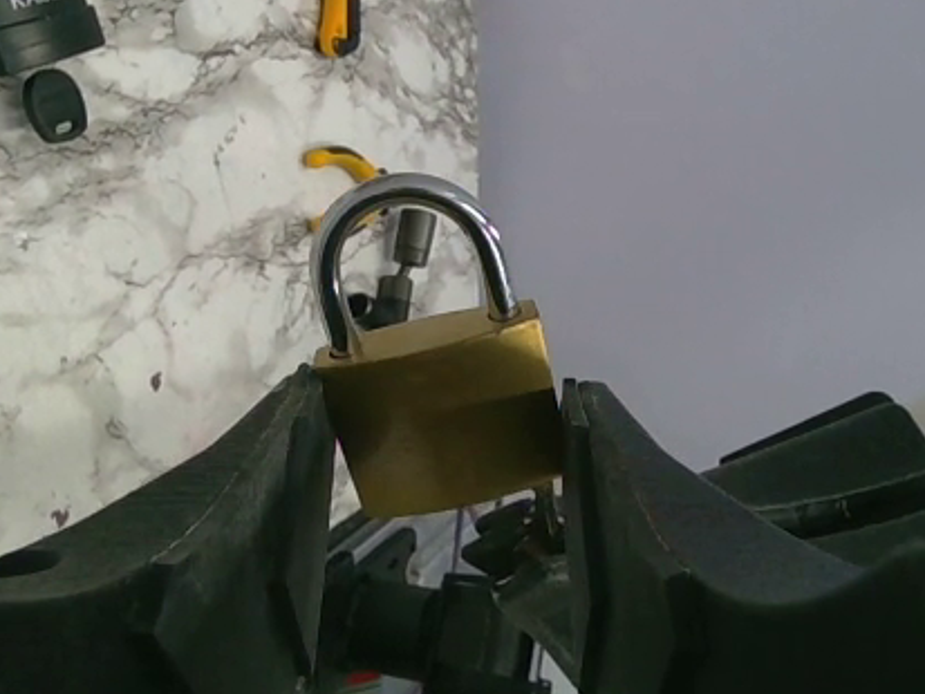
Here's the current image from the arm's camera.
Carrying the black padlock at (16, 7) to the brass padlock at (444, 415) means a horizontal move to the right in the frame.
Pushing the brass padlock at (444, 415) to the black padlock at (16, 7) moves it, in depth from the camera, farther
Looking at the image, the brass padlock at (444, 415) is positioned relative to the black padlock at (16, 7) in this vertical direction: down.
